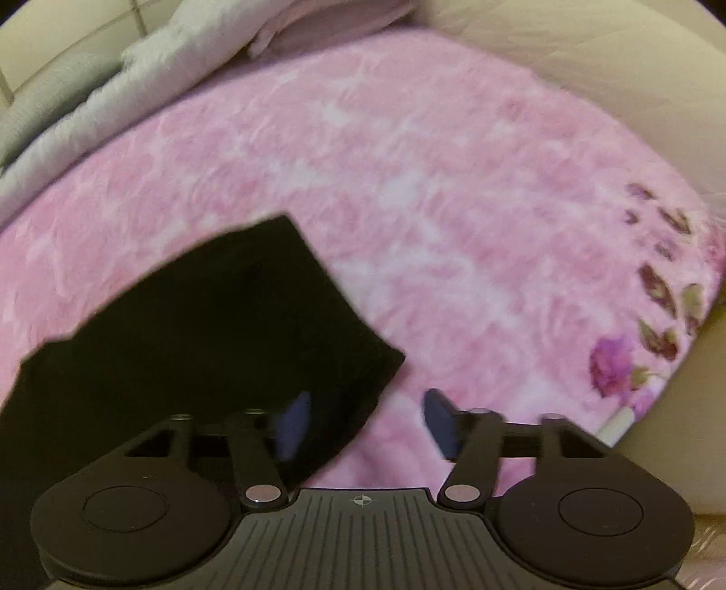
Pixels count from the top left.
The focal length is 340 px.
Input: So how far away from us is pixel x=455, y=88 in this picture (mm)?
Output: The camera is 441 millimetres from pixel x=455, y=88.
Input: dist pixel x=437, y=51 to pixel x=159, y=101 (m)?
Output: Straight line: 0.564 metres.
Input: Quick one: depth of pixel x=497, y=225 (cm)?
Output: Roughly 30.2 centimetres from the viewpoint.
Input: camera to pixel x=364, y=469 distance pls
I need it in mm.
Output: I'd estimate 199 millimetres.
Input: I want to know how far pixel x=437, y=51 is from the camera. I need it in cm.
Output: Roughly 53.0 centimetres.
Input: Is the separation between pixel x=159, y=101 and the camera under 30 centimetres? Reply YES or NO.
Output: NO
